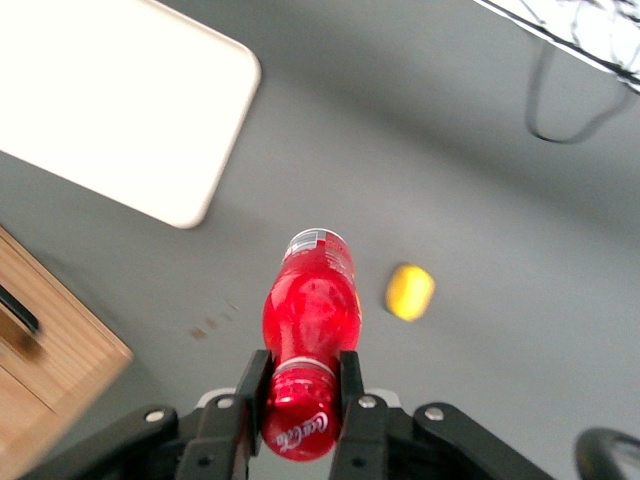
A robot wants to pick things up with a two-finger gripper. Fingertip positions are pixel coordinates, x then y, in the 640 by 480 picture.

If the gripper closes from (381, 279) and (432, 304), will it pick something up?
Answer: Yes

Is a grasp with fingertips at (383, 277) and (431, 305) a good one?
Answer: Yes

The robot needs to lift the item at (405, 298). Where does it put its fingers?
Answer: [[381, 303], [432, 278]]

